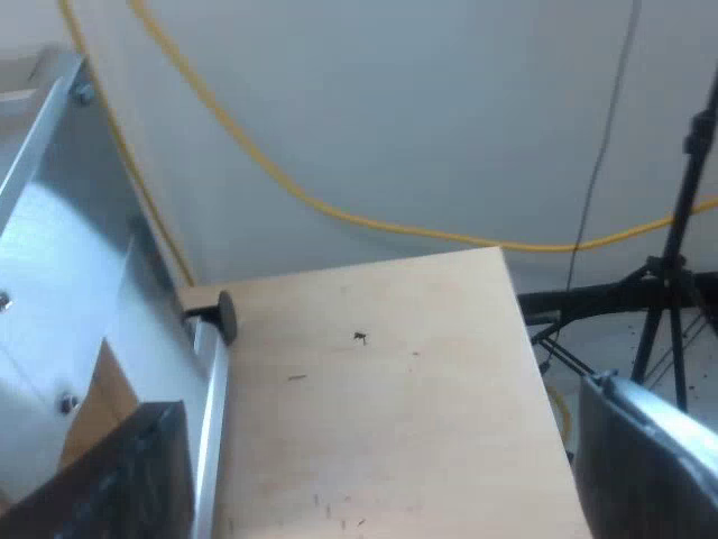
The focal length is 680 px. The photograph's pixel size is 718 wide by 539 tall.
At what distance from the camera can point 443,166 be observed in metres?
1.134

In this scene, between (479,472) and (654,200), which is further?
(654,200)

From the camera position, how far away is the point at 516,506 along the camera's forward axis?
53.6cm

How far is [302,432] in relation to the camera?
23.92 inches

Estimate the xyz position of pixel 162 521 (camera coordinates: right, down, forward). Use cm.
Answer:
(-2.8, 3.2, 9.2)

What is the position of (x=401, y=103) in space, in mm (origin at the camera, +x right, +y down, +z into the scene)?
(49, -273, 1052)

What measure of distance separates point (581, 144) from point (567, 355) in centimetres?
51.2

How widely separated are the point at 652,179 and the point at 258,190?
66.4cm

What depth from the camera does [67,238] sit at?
357 millimetres

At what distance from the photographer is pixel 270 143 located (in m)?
1.091

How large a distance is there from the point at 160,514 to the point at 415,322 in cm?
60.1

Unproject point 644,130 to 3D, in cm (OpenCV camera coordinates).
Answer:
(43.8, -24.1, 110.0)

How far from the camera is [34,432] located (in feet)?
1.008

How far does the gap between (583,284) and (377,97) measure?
1.889ft

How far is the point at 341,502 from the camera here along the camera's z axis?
55.5cm

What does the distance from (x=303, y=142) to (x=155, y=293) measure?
0.663m

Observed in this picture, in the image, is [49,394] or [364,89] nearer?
[49,394]

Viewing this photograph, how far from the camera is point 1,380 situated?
28.8 cm

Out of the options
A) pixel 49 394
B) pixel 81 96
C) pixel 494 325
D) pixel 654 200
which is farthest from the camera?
pixel 654 200

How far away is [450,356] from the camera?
0.652 m

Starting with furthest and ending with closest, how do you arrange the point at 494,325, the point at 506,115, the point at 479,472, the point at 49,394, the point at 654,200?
the point at 654,200 → the point at 506,115 → the point at 494,325 → the point at 479,472 → the point at 49,394

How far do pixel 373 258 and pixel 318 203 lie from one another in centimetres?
16.3

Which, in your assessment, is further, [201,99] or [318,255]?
[318,255]
